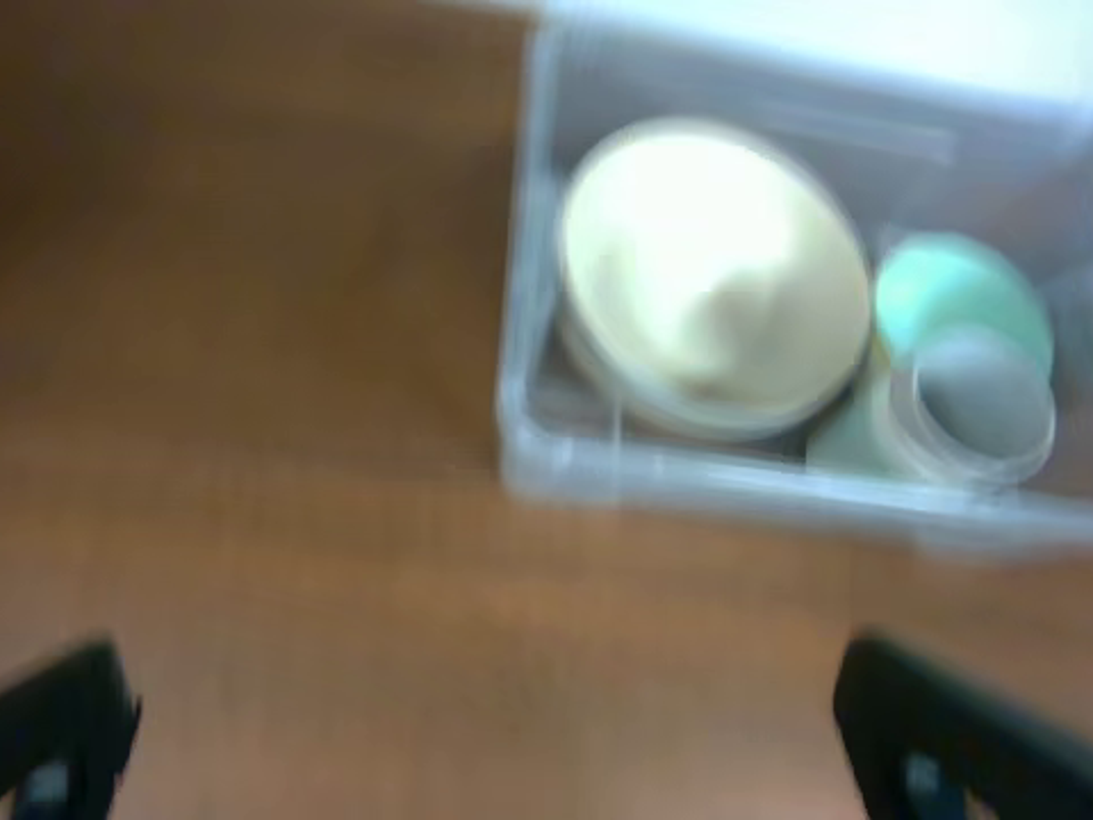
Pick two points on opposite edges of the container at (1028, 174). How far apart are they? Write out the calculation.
Real span: about 27.9 cm
Edges: (844, 527), (899, 78)
Span in pixels = sqrt((899 - 844)^2 + (527 - 78)^2) = 452 px
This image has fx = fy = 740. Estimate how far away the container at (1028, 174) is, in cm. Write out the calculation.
Depth = focal length * real span / span in pixels = 740 * 27.9 / 452 = 45.7 cm
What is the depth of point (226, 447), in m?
0.440
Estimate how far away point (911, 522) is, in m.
0.460
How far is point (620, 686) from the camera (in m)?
0.421
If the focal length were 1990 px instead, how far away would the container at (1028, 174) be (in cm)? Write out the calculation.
Depth = focal length * real span / span in pixels = 1990 * 27.9 / 452 = 122.8 cm
